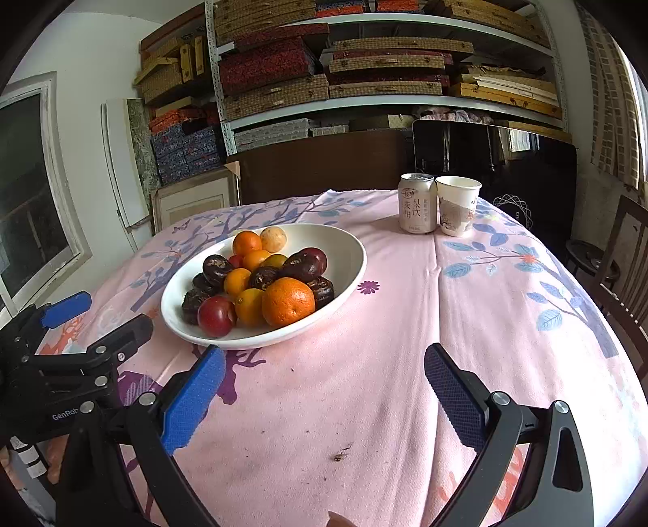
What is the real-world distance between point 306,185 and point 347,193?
0.623m

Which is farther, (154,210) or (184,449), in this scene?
(154,210)

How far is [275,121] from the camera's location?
42.36 inches

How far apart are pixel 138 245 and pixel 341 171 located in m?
1.276

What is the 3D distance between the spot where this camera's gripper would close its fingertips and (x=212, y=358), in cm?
6.0

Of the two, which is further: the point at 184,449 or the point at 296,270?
the point at 296,270

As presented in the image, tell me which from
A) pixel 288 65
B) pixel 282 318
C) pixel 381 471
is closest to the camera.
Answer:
pixel 381 471

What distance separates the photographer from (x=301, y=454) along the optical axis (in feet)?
0.453

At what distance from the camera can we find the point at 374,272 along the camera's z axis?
0.308 meters

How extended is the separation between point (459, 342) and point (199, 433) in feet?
0.763

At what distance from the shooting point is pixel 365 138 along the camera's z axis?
1.003m

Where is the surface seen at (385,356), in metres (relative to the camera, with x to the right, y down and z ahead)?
(0.050, 0.068, 0.200)

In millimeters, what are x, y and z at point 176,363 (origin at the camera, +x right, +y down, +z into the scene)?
(-157, 91, 217)

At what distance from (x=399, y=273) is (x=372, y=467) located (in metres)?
0.223

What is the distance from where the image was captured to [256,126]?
1097 mm

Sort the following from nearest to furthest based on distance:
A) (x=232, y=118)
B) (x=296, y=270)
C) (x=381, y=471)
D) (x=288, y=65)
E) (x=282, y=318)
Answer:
(x=381, y=471) → (x=282, y=318) → (x=296, y=270) → (x=288, y=65) → (x=232, y=118)

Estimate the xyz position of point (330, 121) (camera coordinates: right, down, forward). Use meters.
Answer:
(0.021, -0.799, 1.108)

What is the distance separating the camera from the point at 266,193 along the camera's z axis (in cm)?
119.0

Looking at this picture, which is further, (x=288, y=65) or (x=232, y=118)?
(x=232, y=118)

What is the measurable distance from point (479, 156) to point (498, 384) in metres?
1.081

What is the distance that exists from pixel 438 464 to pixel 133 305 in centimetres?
44.3

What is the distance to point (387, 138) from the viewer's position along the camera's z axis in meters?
0.984

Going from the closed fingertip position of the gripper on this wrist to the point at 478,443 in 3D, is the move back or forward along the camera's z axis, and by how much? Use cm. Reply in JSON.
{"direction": "back", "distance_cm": 7.3}

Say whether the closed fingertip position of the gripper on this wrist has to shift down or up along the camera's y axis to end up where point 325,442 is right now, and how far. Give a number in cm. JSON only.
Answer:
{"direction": "down", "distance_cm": 7.7}

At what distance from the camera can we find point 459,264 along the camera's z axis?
0.935 ft

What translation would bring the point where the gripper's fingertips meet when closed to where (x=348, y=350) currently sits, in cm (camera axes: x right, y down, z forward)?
(1.9, 2.8, 8.4)

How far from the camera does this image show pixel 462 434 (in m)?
0.067
